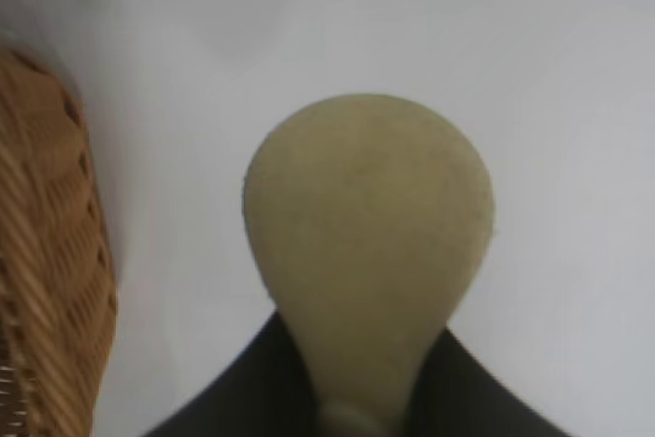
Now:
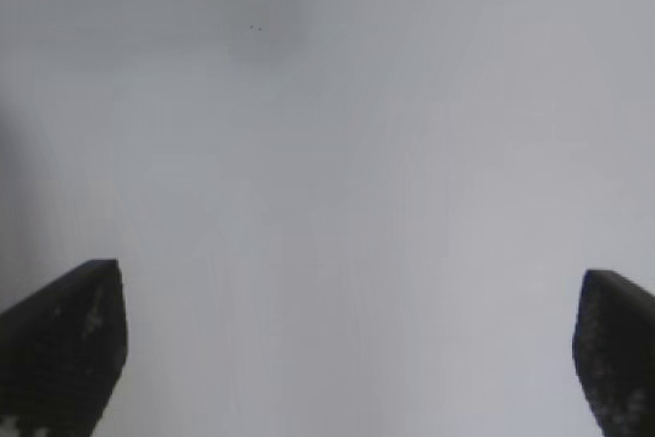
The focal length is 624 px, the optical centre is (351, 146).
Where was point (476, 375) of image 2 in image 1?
[635, 121]
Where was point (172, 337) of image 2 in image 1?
[253, 53]
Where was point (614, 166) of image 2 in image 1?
out of view
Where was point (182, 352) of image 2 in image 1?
[265, 72]
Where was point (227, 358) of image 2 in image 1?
[319, 83]
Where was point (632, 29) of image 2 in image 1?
out of view
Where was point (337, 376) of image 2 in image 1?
[455, 113]
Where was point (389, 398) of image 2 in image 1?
[518, 144]
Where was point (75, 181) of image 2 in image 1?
out of view
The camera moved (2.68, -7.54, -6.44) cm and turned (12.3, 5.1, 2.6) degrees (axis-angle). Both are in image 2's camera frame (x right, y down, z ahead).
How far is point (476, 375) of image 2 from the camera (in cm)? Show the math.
Match in image 1: (635, 121)
Lens distortion: small
Corrected for the turn = (635, 121) rotated by (-12.3, -5.1, -2.6) degrees = (575, 243)
Parallax in y = 243 - 375 = -132 px
Pixels from centre = 243 - 146 = 97 px
Depth = (focal length * move down - pixels from centre * move ahead) / parallax = (624 * (-7.54) - 97 * (-6.44)) / (-132) = (-4704.96 - (-624.68)) / (-132) = -4080.28 / (-132) = 30.9 cm
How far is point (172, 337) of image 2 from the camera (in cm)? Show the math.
Match in image 1: (253, 53)
Lens distortion: small
Corrected for the turn = (253, 53) rotated by (-12.3, -5.1, -2.6) degrees = (195, 193)
Parallax in y = 193 - 337 = -144 px
Pixels from centre = 193 - 146 = 47 px
Depth = (focal length * move down - pixels from centre * move ahead) / parallax = (624 * (-7.54) - 47 * (-6.44)) / (-144) = (-4704.96 - (-302.68)) / (-144) = -4402.28 / (-144) = 30.6 cm
